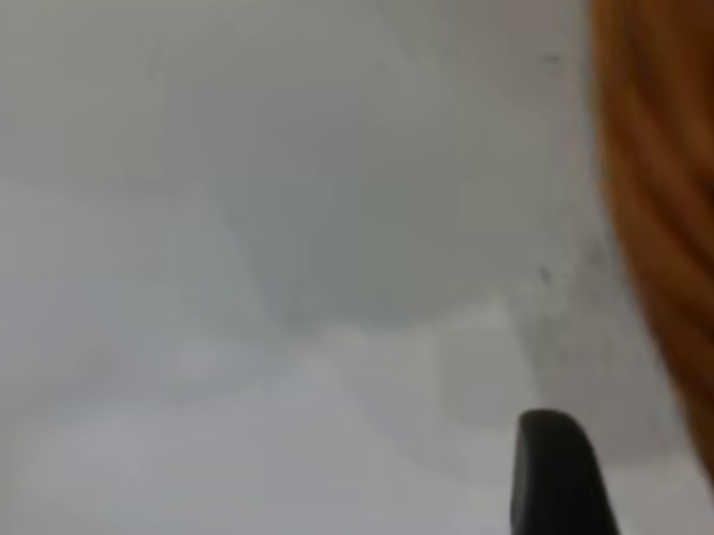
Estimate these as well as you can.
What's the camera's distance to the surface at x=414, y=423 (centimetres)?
Depth: 19.8 cm.
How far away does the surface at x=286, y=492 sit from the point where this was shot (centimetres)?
20.0 cm or so.
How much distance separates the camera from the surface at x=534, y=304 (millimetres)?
Maybe 191 mm.
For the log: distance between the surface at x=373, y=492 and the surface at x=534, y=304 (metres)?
I'd say 0.054 m.
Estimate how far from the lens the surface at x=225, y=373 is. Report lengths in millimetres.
Estimated at 186 mm.
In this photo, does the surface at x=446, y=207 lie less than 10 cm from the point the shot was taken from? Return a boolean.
False
